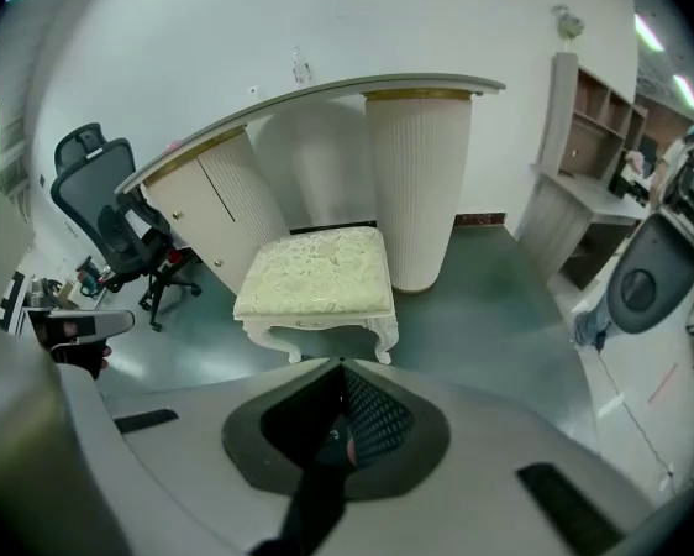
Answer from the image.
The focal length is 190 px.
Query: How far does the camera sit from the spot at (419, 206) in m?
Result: 0.467 m
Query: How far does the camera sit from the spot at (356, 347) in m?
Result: 0.671 m
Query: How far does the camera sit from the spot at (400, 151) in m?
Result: 0.373 m
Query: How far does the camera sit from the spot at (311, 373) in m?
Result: 0.090 m
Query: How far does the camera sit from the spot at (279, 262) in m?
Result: 0.414 m
